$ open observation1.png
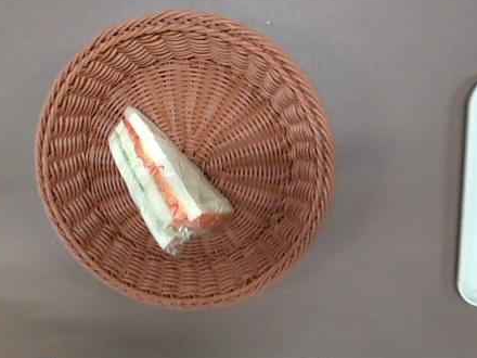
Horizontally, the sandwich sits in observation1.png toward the left.
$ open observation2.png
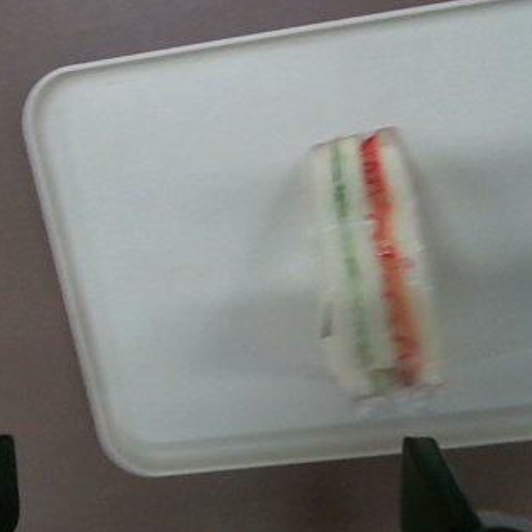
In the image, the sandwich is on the right.
